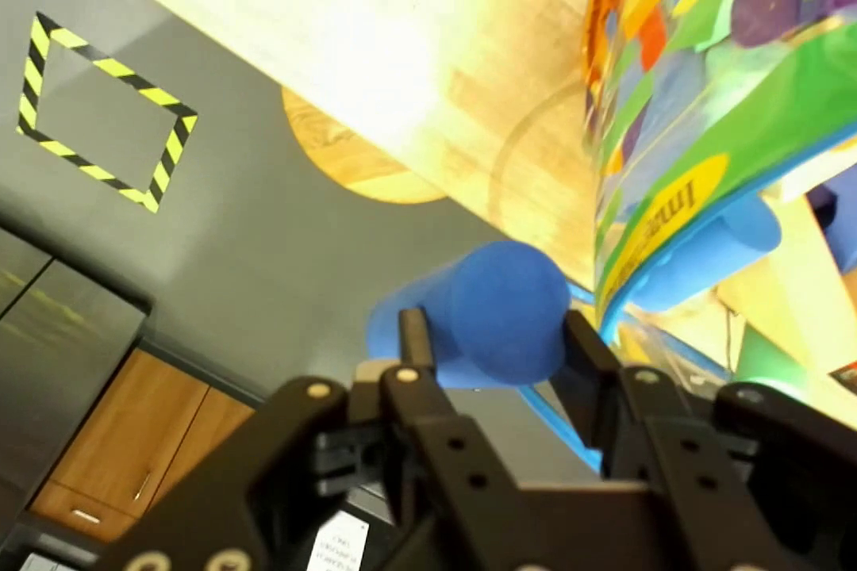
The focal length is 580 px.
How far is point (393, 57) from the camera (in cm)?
44.3
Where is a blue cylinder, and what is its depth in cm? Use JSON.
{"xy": [507, 310], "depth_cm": 15.2}
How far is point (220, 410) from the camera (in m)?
2.513
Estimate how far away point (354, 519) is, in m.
2.493
